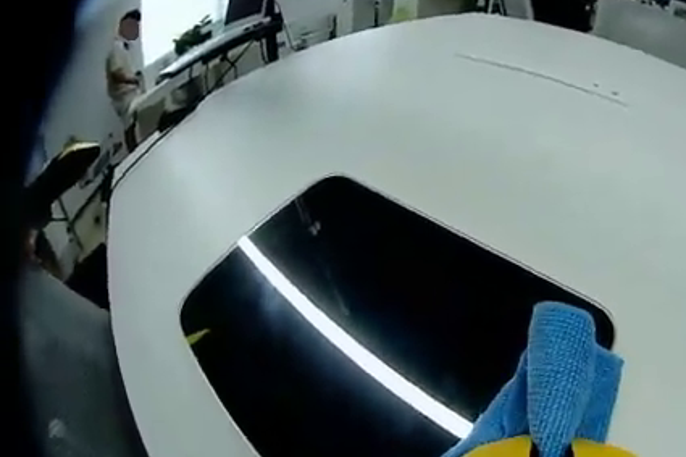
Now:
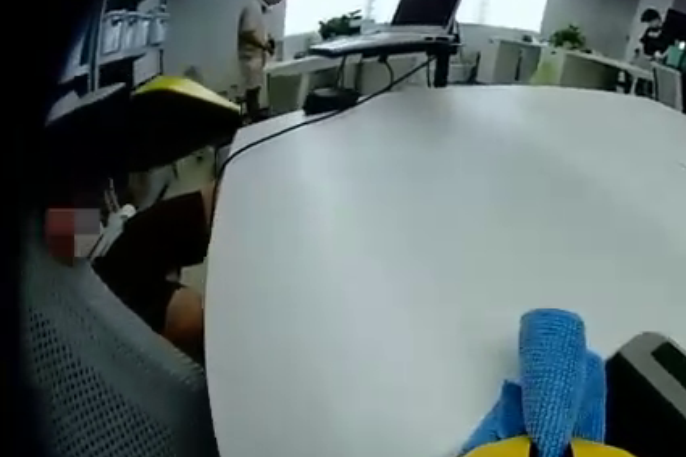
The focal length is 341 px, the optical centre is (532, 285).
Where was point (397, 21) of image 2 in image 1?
[229, 20]
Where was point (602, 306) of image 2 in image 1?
[311, 173]
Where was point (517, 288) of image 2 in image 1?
[260, 183]
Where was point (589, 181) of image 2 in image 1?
[349, 96]
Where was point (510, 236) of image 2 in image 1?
[268, 155]
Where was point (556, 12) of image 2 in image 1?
out of view
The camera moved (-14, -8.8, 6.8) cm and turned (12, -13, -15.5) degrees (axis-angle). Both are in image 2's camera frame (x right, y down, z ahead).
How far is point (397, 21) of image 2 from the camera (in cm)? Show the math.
Match in image 1: (229, 20)
Lens distortion: too large to triangulate
Depth by eye ≈ 66.3 cm
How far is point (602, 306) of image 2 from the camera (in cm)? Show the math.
Match in image 1: (311, 173)
Lens distortion: too large to triangulate
Depth by eye ≈ 20.1 cm
